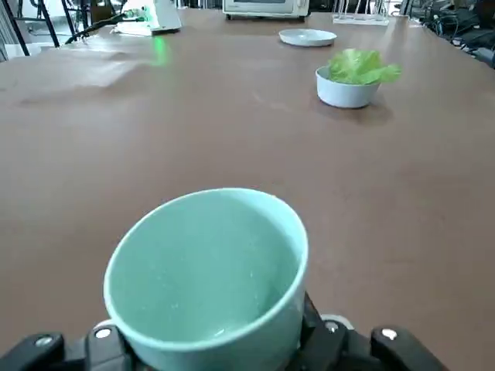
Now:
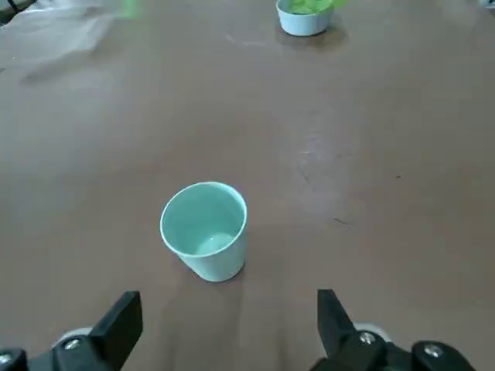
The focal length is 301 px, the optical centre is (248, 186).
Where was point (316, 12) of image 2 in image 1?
[361, 84]
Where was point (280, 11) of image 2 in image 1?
[319, 78]
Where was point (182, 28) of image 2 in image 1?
[208, 82]
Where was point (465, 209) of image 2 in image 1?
out of view
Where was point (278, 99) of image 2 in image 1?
[310, 169]
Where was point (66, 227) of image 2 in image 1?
out of view
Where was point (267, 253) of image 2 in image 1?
out of view
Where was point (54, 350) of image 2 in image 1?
on the gripper
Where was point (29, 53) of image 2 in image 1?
[40, 81]
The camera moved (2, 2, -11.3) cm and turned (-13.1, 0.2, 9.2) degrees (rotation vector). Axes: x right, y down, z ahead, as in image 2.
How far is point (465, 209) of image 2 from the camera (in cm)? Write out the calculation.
In image 1: out of view, so can't triangulate
Depth by eye ≈ 32.9 cm
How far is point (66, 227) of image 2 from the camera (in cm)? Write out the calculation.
In image 1: out of view, so can't triangulate
Depth by eye ≈ 36.5 cm
